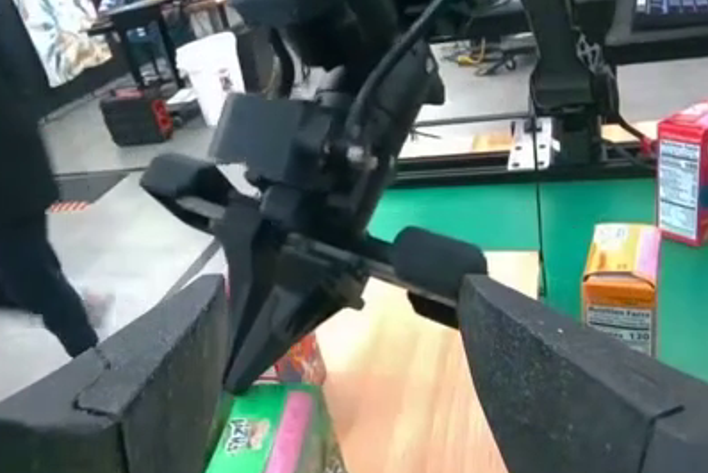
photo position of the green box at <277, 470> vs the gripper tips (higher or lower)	lower
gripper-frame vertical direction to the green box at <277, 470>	down
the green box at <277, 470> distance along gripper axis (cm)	8.7
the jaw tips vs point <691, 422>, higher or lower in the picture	higher
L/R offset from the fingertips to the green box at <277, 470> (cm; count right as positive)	-1.7
